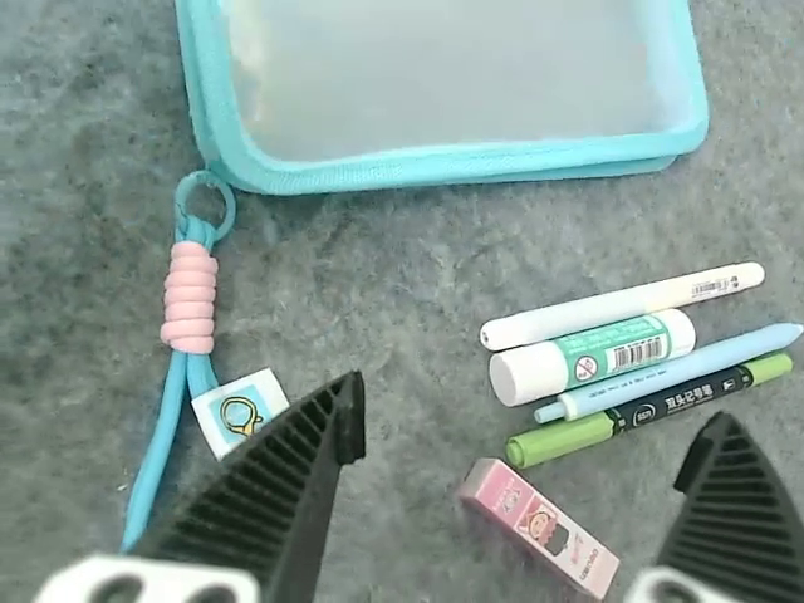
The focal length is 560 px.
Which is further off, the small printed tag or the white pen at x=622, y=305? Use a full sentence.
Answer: Of the small printed tag and the white pen at x=622, y=305, the more distant from the viewpoint is the white pen.
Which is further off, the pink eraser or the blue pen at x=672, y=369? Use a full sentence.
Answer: Of the pink eraser and the blue pen at x=672, y=369, the more distant from the viewpoint is the blue pen.
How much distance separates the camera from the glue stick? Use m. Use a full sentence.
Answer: Along the camera's viewing axis, the glue stick is 0.207 m out.
